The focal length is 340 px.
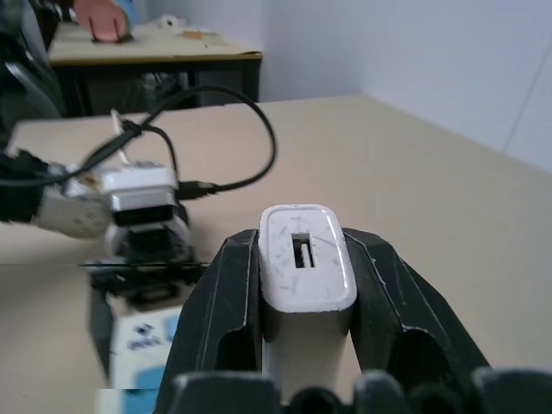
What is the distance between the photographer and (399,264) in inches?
2.81

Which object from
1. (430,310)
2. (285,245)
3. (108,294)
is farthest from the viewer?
(108,294)

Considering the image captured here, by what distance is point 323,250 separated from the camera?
84mm

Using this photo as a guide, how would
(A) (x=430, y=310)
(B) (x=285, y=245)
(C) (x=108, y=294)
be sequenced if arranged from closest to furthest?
1. (A) (x=430, y=310)
2. (B) (x=285, y=245)
3. (C) (x=108, y=294)

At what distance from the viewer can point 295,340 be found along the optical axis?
79 mm

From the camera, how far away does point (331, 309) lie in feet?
0.238

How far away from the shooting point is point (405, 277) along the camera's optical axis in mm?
68

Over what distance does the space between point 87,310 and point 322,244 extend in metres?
0.274

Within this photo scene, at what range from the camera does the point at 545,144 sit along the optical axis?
1.923ft

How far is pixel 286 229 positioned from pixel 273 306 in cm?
2.3

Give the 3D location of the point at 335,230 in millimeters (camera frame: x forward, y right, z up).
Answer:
(90, 17, -6)

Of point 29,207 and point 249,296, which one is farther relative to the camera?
point 29,207

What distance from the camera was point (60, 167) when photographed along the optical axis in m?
0.302

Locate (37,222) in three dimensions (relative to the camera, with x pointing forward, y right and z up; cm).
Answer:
(28.6, -19.9, -1.3)

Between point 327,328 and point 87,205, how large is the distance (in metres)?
0.275

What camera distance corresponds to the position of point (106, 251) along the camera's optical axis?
1.128 feet

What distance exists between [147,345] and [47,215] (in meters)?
0.152

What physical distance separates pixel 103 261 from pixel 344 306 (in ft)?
0.765

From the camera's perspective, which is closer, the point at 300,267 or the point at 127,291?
the point at 300,267

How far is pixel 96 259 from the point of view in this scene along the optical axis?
1.101 ft

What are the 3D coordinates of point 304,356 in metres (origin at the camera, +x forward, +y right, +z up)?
(0.083, 0.008, -0.037)

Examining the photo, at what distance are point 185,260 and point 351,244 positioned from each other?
0.221 metres
